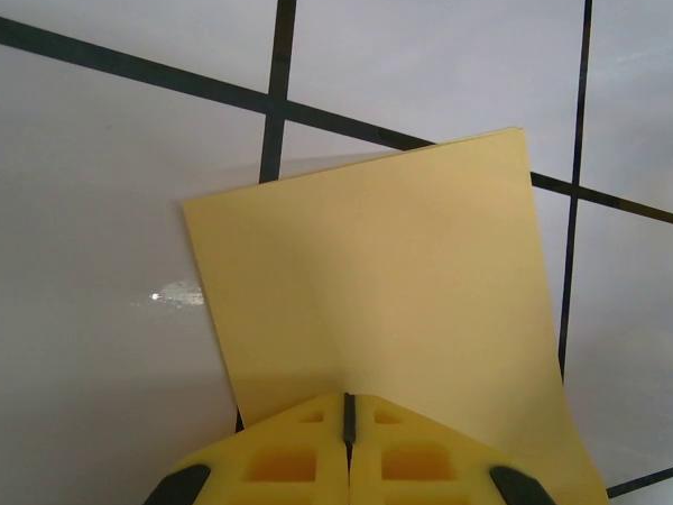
Q: Which is nearer to us in this shot, the spot at pixel column 48, row 382 or the spot at pixel column 467, row 351?
A: spot at pixel column 48, row 382
Q: Depth check: which is nearer the camera, the spot at pixel column 146, row 200 or the spot at pixel column 563, row 430?
A: spot at pixel column 146, row 200
Q: What's the depth to the spot at pixel column 310, row 192, in millimeters?
A: 91
Q: Which of the two, the spot at pixel column 301, row 443 or the spot at pixel column 313, row 249, is further from the camera?
A: spot at pixel column 313, row 249
Q: Based on this photo, what's the distance between the spot at pixel column 301, row 443 and the spot at pixel column 313, row 249, in millimeters?
A: 38
Q: How far off is the spot at pixel column 563, row 430 from the spot at pixel column 48, row 382, in millimeters?
A: 138
